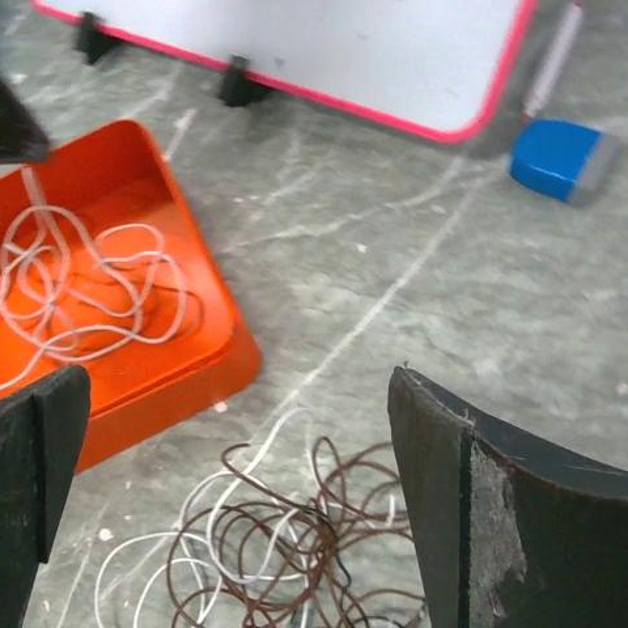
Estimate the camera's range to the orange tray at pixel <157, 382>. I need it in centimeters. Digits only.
28.5
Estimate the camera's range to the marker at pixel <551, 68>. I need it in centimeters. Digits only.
37.4
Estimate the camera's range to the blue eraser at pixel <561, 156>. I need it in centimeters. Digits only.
33.1
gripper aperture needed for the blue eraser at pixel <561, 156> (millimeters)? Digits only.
52
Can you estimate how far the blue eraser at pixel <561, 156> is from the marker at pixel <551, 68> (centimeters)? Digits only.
8.4
